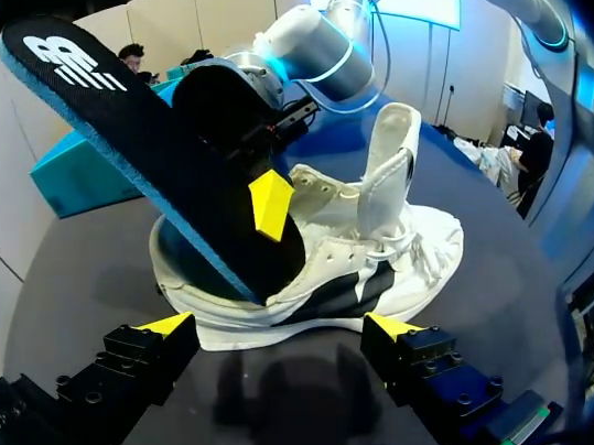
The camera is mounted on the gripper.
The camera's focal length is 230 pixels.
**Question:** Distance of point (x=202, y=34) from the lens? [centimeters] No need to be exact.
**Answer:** 154 cm

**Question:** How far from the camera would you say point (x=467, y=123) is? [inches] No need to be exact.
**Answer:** 76 in

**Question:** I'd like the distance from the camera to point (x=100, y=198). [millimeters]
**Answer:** 316 mm

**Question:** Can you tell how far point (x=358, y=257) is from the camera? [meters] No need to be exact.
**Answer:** 0.14 m

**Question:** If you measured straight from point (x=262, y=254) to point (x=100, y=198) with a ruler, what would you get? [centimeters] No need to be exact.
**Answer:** 40 cm

